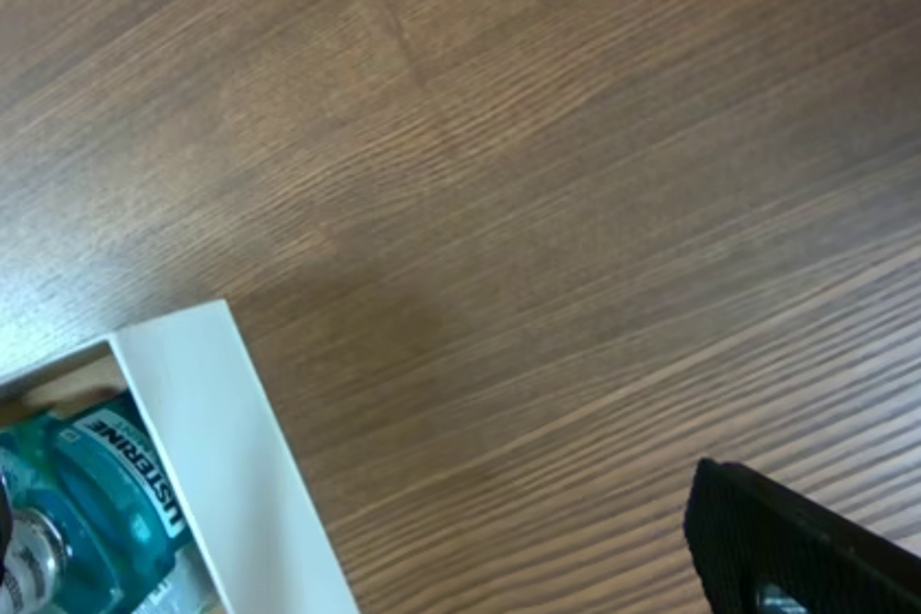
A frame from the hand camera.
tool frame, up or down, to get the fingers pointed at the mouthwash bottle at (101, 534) down
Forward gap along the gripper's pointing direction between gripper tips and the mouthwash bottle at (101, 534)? 98 millimeters
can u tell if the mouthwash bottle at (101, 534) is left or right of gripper left
